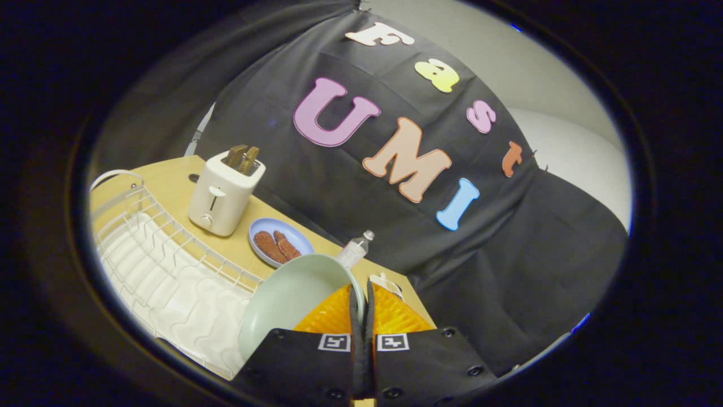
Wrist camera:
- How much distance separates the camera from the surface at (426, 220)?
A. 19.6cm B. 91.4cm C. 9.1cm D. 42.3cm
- B
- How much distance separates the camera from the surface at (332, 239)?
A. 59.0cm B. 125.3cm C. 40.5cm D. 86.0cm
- D
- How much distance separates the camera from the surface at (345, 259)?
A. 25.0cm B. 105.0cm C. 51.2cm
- C
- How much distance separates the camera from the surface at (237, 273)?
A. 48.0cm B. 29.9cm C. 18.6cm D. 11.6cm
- B
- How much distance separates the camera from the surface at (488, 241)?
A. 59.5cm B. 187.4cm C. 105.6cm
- C
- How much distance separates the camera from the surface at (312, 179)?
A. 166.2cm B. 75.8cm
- B
